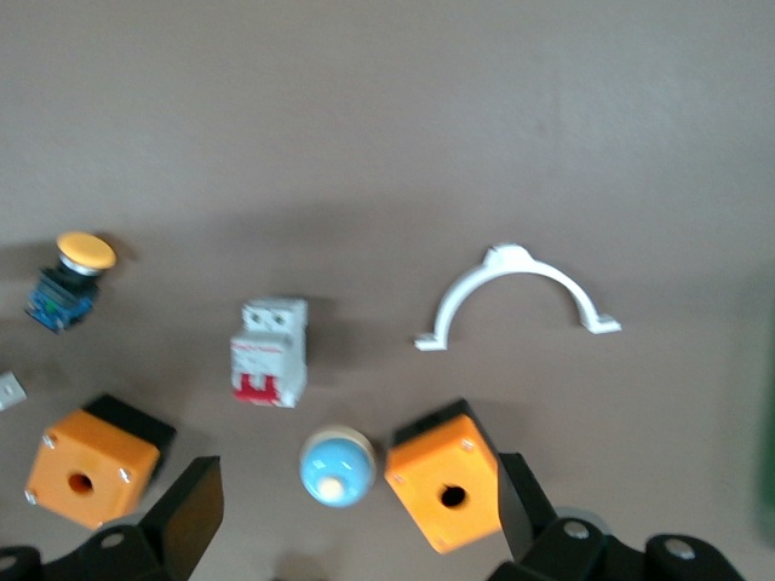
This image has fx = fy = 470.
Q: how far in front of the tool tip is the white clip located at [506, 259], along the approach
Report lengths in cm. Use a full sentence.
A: Only counting the approach direction, the white clip located at [506, 259] is forward of the fingertip plane by 19 cm.
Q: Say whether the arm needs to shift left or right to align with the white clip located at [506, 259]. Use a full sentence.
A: From the hand's current position, the white clip located at [506, 259] is to the right.
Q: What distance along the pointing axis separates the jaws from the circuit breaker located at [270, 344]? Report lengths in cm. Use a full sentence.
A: Moving straight along its axis, the tool tip reaches the level of the circuit breaker located at [270, 344] after 17 cm.
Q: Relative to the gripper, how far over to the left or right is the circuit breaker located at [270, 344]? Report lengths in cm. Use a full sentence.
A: In the left-right direction, the circuit breaker located at [270, 344] is displaced from the claw by 7 cm left.
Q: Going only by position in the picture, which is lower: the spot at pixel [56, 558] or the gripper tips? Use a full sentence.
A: The spot at pixel [56, 558] is lower in the picture.
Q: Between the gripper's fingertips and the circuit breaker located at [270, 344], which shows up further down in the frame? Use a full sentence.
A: The gripper's fingertips are further down in the frame.
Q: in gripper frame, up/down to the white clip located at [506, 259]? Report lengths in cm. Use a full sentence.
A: The vertical component of the white clip located at [506, 259]'s offset from the gripper axis, in the wrist image, is 6 cm up.
